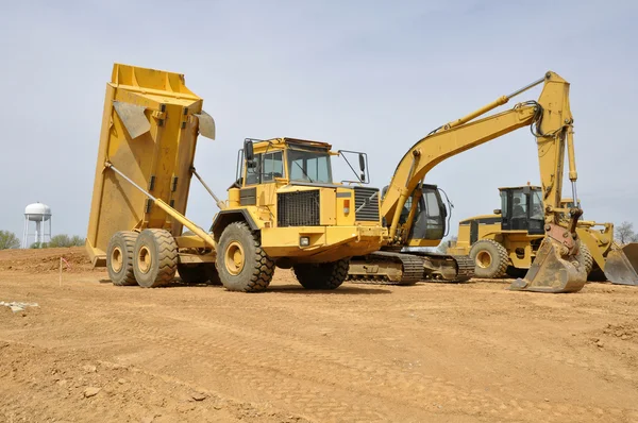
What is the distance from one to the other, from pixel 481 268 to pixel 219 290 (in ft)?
28.6

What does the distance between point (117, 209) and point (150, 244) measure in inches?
65.9

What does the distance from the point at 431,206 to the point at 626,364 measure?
1052cm

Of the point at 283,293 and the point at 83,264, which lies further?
the point at 83,264

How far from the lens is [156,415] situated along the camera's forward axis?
4.64m

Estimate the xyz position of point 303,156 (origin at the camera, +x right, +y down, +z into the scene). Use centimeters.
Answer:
(-28, -99, 1255)

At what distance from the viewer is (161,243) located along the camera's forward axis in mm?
13672

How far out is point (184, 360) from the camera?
5.98 meters

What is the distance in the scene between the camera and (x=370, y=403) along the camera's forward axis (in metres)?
4.96

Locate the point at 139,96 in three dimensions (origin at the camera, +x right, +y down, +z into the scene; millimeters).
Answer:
(-3637, -2342, 14148)

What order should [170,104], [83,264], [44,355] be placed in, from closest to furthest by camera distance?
1. [44,355]
2. [170,104]
3. [83,264]

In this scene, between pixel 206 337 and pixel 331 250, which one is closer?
pixel 206 337

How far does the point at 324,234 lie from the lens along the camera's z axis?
37.2 feet

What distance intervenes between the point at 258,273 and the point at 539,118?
22.0ft

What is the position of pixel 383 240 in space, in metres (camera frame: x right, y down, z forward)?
(1.08, 0.49, 11.65)

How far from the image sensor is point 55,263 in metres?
21.8

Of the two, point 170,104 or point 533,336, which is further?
point 170,104

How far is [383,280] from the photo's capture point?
51.9 feet

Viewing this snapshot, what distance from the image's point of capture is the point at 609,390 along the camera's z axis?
18.4 feet

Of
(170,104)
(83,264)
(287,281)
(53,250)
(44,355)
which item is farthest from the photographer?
(53,250)

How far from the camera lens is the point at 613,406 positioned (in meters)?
5.20

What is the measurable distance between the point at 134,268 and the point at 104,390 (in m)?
9.43

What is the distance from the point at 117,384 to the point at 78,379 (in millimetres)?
346
